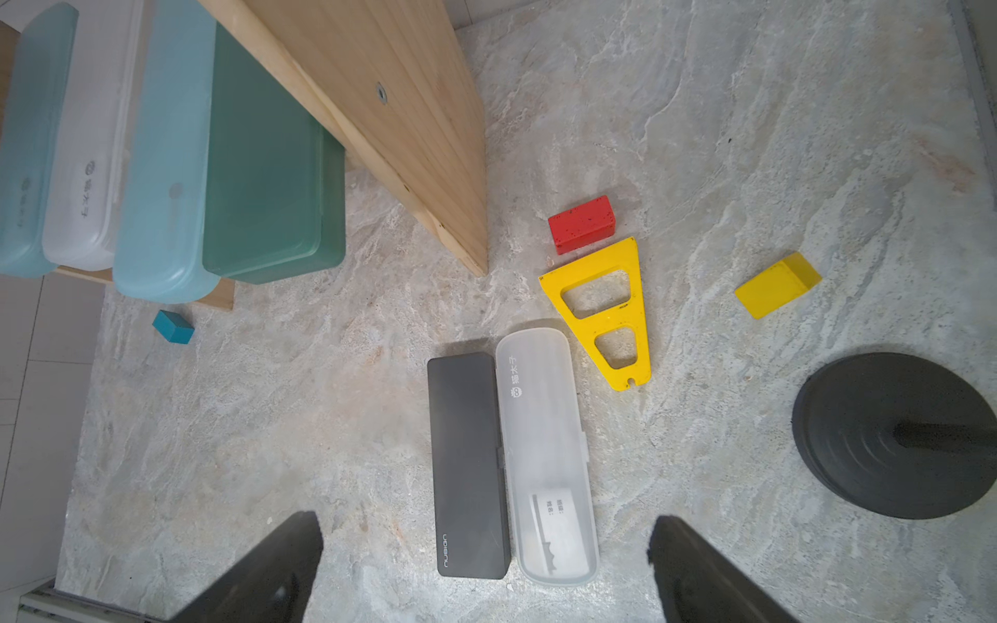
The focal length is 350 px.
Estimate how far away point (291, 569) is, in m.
0.078
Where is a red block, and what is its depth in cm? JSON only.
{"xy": [582, 223], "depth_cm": 33.9}
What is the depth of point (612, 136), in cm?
36.9
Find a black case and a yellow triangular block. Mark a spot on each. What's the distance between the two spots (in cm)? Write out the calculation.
Black case: pixel (470, 464), depth ≈ 34.3 cm
Yellow triangular block: pixel (620, 258), depth ≈ 33.7 cm
Difference across the image ≈ 23.7 cm
Depth difference = 34.3 - 33.7 = 0.6 cm
Total distance = sqrt(difference across the image^2 + depth difference^2) = sqrt(23.7^2 + 0.6^2) = 23.7 cm
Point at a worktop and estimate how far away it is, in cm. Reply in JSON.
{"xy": [324, 431], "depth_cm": 43.0}
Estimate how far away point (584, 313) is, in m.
0.354
